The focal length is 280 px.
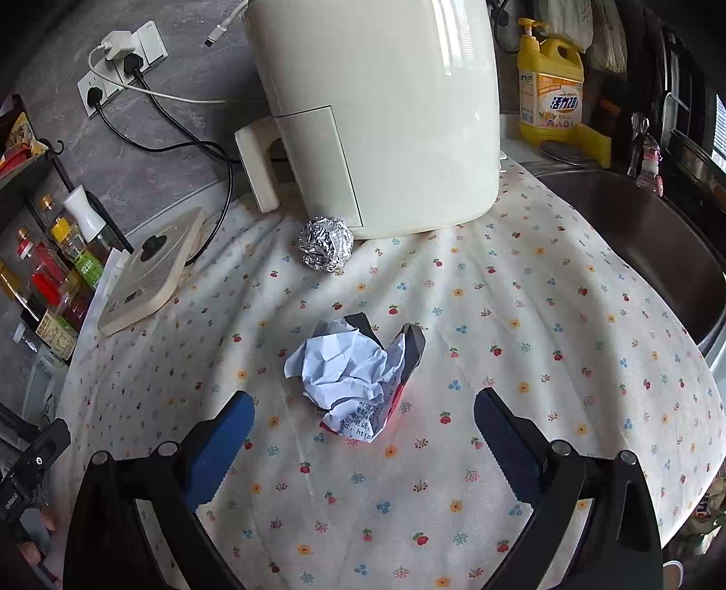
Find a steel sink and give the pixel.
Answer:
[645,236]

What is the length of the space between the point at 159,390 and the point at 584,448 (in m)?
0.337

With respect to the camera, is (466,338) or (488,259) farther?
(488,259)

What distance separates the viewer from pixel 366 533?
0.383 ft

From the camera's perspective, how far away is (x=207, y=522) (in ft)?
0.413

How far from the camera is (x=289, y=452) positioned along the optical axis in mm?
155

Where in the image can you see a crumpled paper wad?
[356,375]

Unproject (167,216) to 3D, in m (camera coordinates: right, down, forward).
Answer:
(-0.355, -0.172, 0.393)

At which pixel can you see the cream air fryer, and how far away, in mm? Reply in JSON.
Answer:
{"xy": [377, 114], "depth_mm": 158}

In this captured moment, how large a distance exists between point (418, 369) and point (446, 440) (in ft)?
0.164

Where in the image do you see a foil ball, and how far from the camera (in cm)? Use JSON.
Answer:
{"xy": [326, 243], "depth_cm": 21.6}

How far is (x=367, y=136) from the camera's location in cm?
17.2

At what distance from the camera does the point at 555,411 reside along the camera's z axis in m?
0.132

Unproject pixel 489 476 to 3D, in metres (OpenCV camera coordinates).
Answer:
(0.070, 0.091, 0.122)

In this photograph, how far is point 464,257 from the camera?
22.5 cm

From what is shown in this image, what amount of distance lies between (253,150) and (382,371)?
0.854 feet

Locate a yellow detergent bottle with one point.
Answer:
[549,91]

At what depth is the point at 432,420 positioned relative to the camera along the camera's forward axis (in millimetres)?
151

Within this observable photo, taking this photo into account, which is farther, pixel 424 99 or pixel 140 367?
pixel 140 367

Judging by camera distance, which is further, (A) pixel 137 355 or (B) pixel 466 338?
(A) pixel 137 355

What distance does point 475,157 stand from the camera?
19.2cm

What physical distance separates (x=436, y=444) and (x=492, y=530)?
2.51 inches

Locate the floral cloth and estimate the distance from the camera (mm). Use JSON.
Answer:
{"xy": [522, 318], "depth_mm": 176}
